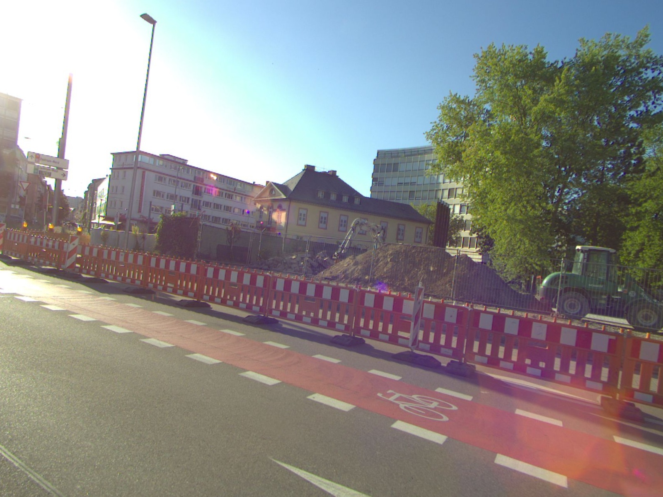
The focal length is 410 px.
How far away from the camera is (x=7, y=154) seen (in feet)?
193

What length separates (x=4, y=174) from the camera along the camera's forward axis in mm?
56762

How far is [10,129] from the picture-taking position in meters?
62.8

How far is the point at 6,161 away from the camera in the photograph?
57870 millimetres

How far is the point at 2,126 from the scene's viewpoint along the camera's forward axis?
62.1m

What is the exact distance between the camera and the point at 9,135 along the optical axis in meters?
63.0
